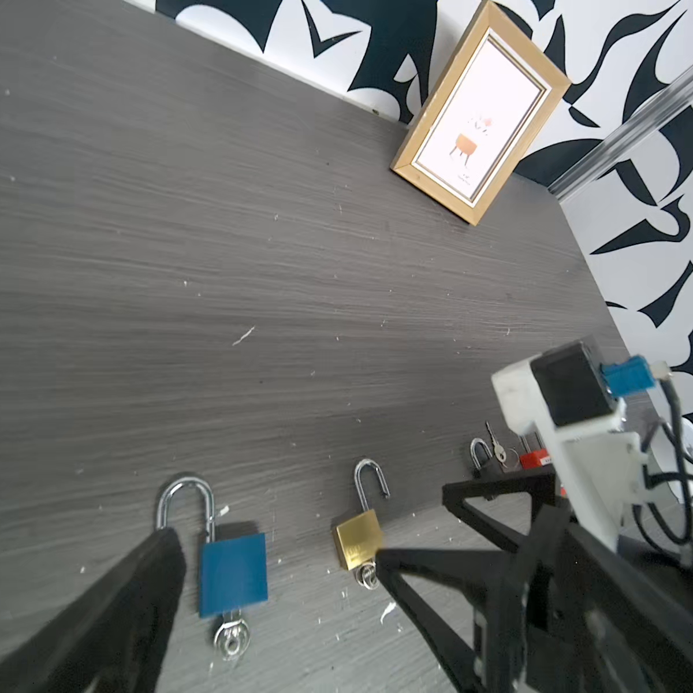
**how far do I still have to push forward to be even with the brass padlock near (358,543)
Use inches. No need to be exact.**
Approximately 5 inches.

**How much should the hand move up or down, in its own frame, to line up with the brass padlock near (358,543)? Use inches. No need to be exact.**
Down 6 inches.

